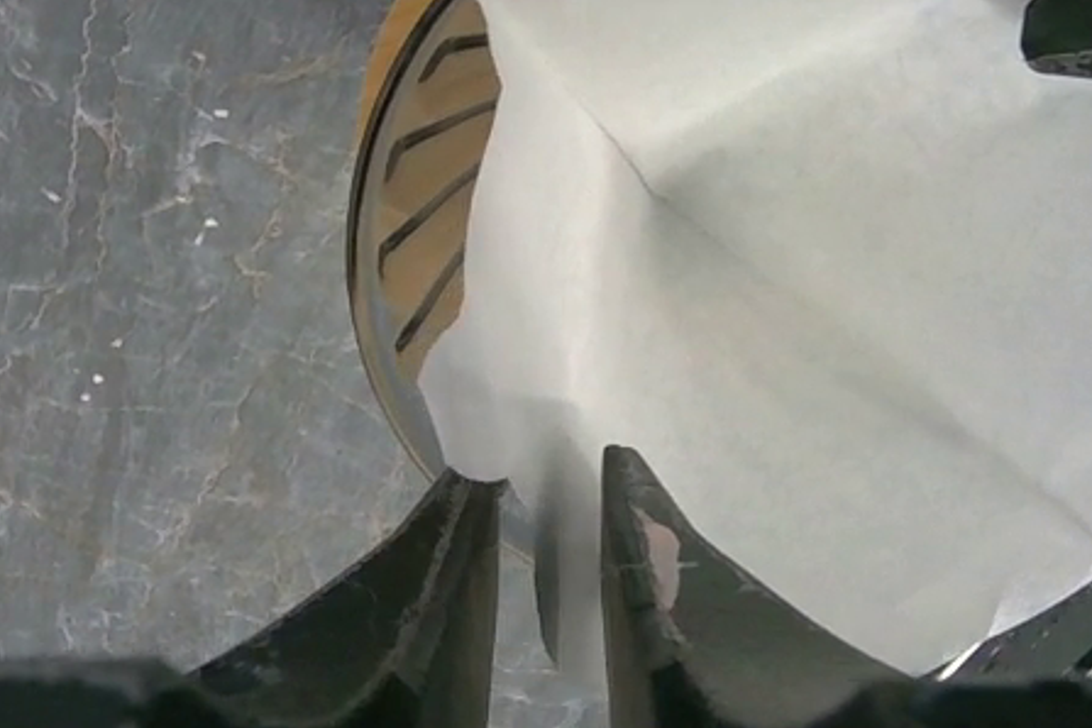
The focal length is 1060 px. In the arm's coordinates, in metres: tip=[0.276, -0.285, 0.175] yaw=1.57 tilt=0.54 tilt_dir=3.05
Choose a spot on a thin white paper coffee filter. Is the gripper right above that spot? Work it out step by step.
Thin white paper coffee filter: at (841, 243)
Going straight down, the gripper lands at: (545, 465)
Gap right in the picture ≈ 0.050 m
Gap up in the picture ≈ 0.024 m
Picture right, in the arm's axes = (cos(yaw), sin(yaw)) = (cos(1.57), sin(1.57)) = (0.001, 1.000)
Picture up, in the arm's axes = (-sin(yaw), cos(yaw)) = (-1.000, 0.001)
Move = gap right × picture right + gap up × picture up = 0.050 × (0.001, 1.000) + 0.024 × (-1.000, 0.001) = (-0.024, 0.050) m
Goal = tip + move = (0.276, -0.285) + (-0.024, 0.050) = (0.252, -0.235) m
Distance to move = √((-0.024)² + 0.050²) = 0.055 m
Lined up (within 0.02 m)? 0.055 ≥ 0.02, so no
